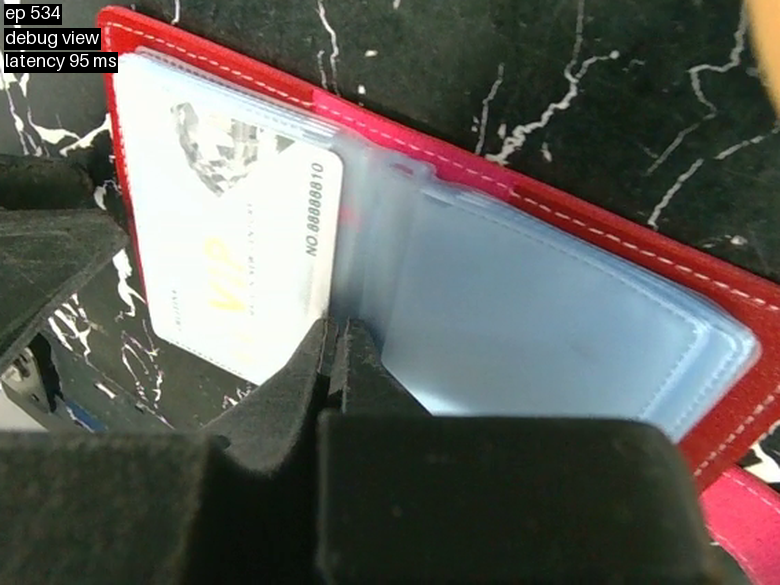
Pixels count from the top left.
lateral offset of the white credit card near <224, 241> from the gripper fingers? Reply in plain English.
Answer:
The lateral shift required before the jaws line up with the white credit card near <224, 241> is 1.1in left.
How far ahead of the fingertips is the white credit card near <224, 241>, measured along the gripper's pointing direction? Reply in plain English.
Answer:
Depth-wise, along the approach, the white credit card near <224, 241> lies in front of the fingers by 0.7in.
